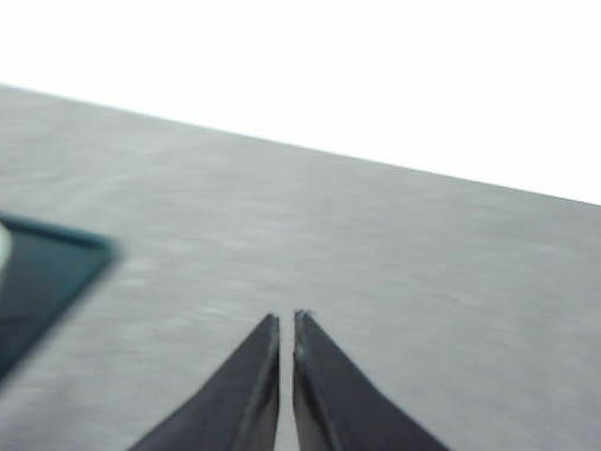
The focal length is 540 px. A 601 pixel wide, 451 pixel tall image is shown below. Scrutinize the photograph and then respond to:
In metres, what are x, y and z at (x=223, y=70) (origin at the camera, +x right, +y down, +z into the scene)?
(-0.101, -0.203, 0.696)

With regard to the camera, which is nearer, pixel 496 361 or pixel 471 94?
pixel 496 361

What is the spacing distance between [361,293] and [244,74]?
1.225 ft

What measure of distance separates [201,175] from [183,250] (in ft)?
0.516

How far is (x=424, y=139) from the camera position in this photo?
0.691 meters

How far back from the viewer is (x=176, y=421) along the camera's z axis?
0.080m

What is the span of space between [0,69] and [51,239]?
452 mm

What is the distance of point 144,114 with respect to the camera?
0.738 meters

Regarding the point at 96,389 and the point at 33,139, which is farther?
the point at 33,139

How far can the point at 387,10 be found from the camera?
2.045 ft

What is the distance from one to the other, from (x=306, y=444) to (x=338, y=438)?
29 millimetres

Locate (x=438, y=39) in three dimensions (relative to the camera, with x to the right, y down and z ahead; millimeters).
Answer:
(162, -218, 628)

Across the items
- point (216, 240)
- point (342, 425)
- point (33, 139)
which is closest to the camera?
point (342, 425)

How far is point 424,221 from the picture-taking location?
58.3cm

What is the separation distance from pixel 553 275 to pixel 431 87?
266 mm

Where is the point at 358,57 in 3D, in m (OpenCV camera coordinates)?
(0.072, -0.206, 0.656)

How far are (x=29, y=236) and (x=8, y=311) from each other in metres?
0.096

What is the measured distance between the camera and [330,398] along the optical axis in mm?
87

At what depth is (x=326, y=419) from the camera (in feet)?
0.266

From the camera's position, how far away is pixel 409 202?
2.040 ft

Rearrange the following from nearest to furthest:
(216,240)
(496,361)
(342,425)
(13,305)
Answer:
1. (342,425)
2. (13,305)
3. (496,361)
4. (216,240)

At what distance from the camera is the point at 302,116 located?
2.316 feet
